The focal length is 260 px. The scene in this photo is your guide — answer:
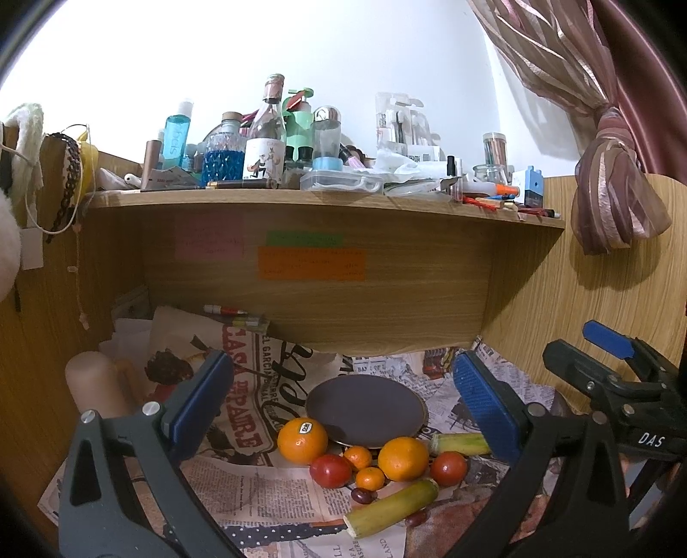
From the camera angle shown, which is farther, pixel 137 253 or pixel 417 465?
pixel 137 253

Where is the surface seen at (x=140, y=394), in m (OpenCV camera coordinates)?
(-0.328, 0.189, 0.299)

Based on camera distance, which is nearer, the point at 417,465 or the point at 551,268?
the point at 417,465

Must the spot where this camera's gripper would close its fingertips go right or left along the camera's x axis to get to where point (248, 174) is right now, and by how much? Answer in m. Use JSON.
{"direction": "left", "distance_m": 0.113}

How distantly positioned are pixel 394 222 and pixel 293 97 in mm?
309

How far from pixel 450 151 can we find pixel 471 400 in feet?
1.885

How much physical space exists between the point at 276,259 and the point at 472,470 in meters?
0.482

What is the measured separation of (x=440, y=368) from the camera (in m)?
0.562

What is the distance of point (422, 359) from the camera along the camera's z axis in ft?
1.869

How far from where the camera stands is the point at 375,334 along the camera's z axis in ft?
1.814

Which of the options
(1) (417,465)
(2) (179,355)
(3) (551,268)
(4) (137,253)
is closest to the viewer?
(1) (417,465)

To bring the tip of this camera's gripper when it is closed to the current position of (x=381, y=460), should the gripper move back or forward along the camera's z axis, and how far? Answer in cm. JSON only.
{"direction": "forward", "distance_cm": 13.4}

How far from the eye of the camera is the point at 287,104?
15.15 inches

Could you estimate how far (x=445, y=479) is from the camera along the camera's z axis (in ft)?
0.753

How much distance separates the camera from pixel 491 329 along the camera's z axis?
21.65 inches

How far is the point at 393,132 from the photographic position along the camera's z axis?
1.406ft

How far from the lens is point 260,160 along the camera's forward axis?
0.276 metres

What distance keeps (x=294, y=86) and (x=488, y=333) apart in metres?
0.706

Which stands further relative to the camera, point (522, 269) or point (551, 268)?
point (522, 269)

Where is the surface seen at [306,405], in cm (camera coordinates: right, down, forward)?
(-6.0, 20.6, 38.4)

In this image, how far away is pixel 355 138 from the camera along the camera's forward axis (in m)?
0.478

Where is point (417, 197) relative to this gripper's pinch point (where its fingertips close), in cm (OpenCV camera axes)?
(8.6, -12.7, 15.6)

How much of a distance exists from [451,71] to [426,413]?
0.765m

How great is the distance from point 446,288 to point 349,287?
0.728ft

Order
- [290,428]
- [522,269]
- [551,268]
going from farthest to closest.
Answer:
[522,269] > [551,268] > [290,428]

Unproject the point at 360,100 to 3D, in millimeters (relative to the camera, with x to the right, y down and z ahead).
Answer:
(36, -368, 460)

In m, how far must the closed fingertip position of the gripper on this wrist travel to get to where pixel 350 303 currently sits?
0.400
